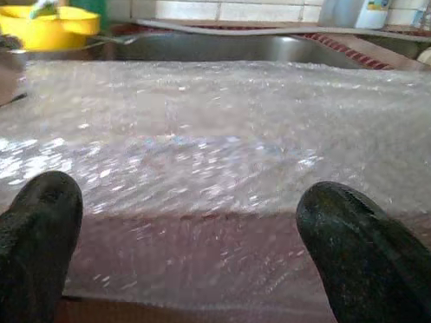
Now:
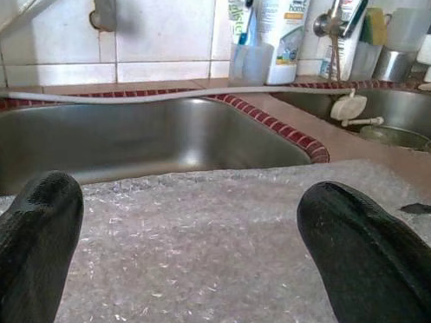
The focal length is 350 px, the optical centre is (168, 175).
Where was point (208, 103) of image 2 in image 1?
[296, 41]
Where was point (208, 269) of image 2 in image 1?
[293, 100]
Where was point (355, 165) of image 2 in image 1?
[418, 74]
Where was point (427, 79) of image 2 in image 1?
out of view
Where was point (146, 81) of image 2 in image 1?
[243, 20]
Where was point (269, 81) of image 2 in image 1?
[357, 23]
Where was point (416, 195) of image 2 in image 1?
out of view
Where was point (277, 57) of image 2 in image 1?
[369, 2]
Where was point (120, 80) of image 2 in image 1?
[221, 17]
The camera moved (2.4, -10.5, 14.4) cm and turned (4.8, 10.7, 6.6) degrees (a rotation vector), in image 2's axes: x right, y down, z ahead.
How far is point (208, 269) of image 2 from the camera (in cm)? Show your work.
Match in image 1: (293, 100)
Lens distortion: small
With the camera's turn undone = (293, 100) rotated by (-4.8, -10.7, -6.6) degrees = (215, 123)
Shift in y = 123 - 269 = -146 px
Pixels from centre = 123 - 175 = -52 px
Depth = (focal length * move down - pixels from centre * move ahead) / shift = (350 * (-10.5) - (-52) * 14.4) / (-146) = (-3675 - (-748.8)) / (-146) = -2926.2 / (-146) = 20.0 cm
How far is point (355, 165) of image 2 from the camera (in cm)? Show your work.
Match in image 1: (418, 74)
Lens distortion: small
With the camera's turn undone = (418, 74) rotated by (-4.8, -10.7, -6.6) degrees = (316, 92)
Shift in y = 92 - 165 = -73 px
Pixels from centre = 92 - 175 = -83 px
Depth = (focal length * move down - pixels from centre * move ahead) / shift = (350 * (-10.5) - (-83) * 14.4) / (-73) = (-3675 - (-1195.2)) / (-73) = -2479.8 / (-73) = 34.0 cm
